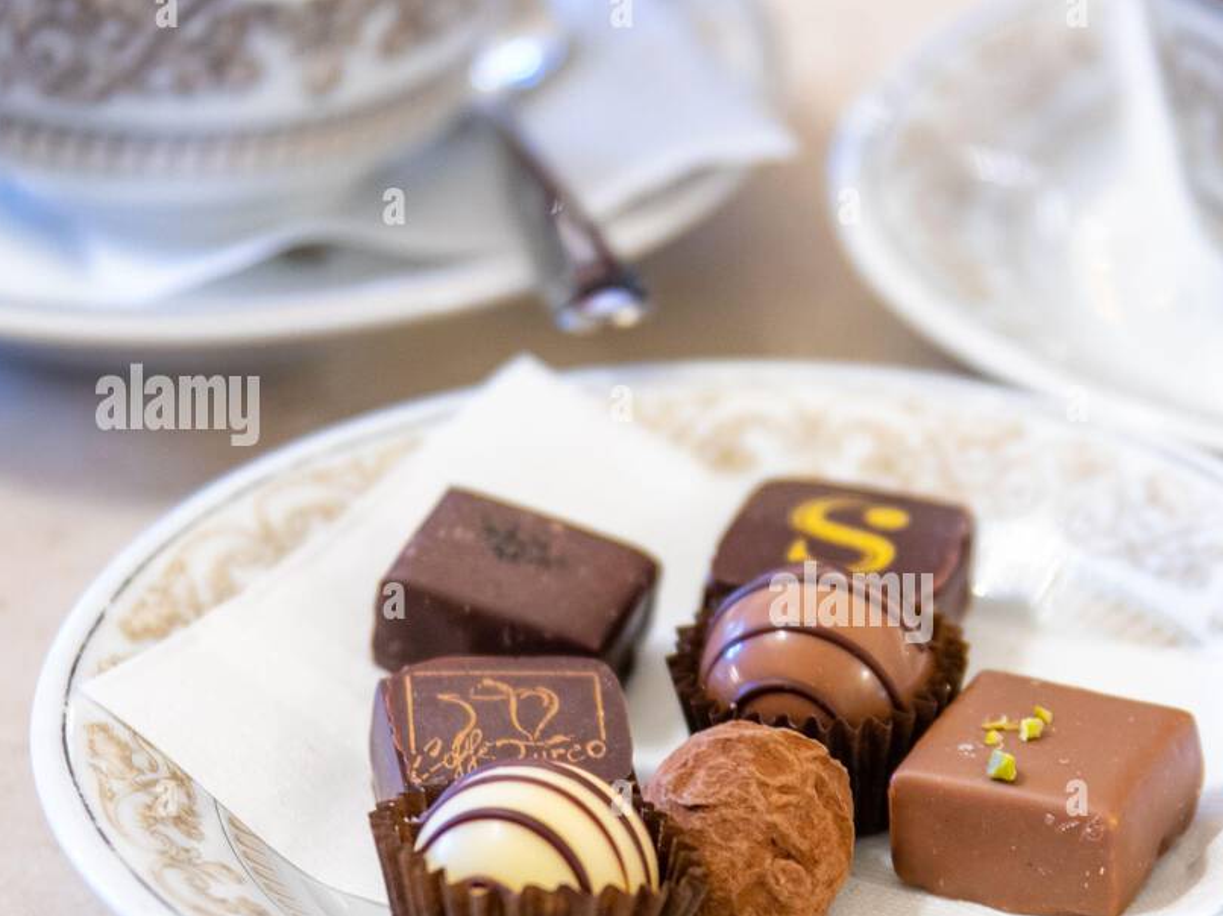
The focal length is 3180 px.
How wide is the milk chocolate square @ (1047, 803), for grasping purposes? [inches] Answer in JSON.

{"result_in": 1.0}

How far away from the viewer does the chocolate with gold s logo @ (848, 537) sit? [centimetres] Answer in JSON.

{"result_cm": 38.9}

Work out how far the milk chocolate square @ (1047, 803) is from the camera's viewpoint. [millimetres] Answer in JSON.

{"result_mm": 344}

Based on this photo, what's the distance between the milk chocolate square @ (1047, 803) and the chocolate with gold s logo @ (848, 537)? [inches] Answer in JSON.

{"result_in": 2.3}

